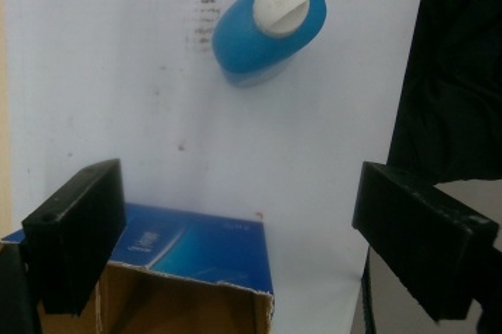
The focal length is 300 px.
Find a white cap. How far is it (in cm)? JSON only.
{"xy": [287, 20], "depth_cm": 18.1}
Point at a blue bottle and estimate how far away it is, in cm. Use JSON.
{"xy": [265, 28], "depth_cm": 18.8}
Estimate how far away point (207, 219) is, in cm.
39.2
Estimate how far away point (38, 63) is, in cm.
39.6
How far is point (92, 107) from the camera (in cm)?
39.9
